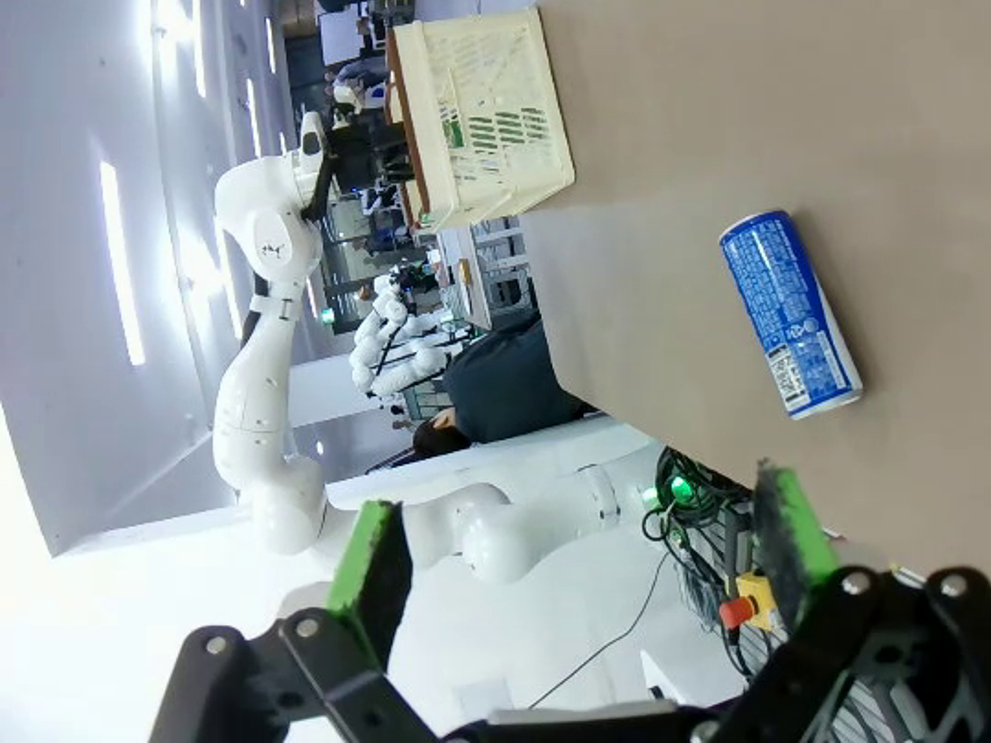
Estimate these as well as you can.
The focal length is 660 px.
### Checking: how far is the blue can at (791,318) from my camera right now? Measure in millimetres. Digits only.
402

